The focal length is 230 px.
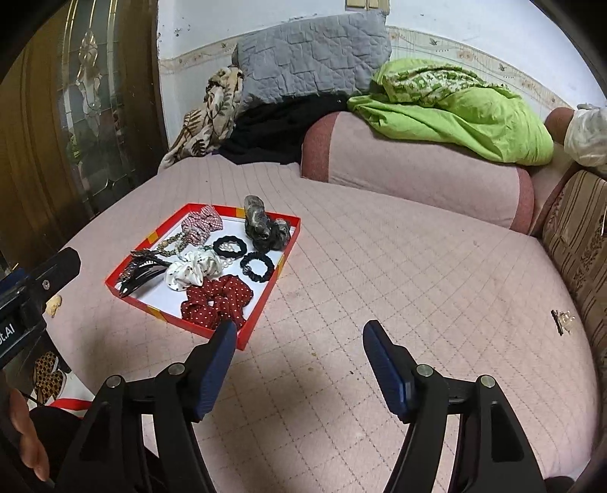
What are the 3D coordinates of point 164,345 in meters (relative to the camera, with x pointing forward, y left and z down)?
(0.245, 0.171, 0.106)

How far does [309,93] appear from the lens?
25.42 inches

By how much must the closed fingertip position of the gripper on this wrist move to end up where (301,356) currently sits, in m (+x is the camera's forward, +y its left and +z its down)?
(0.123, -0.001, 0.072)

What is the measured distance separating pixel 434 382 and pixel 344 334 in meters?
0.22

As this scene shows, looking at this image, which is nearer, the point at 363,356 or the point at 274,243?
the point at 363,356

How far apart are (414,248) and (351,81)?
0.60 m

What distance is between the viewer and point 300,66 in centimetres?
58.8

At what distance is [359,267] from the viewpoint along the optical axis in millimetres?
373

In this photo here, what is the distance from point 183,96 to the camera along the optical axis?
0.91 metres

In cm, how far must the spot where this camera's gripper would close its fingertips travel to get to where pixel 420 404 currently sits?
8.2

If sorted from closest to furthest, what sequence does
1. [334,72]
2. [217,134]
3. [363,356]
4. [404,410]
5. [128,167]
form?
[404,410] → [363,356] → [334,72] → [217,134] → [128,167]

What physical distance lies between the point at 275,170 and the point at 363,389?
2.081 ft

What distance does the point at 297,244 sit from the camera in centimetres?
41.6

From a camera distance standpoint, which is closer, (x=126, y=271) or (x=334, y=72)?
(x=126, y=271)

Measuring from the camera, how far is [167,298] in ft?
0.98

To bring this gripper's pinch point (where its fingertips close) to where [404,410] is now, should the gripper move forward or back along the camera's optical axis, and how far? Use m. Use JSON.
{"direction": "back", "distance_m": 0.068}

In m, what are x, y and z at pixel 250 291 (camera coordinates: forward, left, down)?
(0.300, 0.065, 0.039)

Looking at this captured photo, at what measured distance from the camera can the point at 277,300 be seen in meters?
0.32

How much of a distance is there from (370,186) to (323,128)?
9.07 inches

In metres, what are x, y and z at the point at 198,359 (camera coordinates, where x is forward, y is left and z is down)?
(0.079, 0.039, 0.038)

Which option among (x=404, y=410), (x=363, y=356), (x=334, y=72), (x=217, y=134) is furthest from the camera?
(x=217, y=134)

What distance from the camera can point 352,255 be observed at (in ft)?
1.29

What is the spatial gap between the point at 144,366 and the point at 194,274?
0.14 metres

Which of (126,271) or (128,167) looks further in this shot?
(128,167)

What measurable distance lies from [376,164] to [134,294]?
2.146 ft

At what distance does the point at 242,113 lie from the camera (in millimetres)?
727

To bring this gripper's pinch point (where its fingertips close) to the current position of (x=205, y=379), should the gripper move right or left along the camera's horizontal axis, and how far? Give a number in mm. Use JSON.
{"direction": "left", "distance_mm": 35}
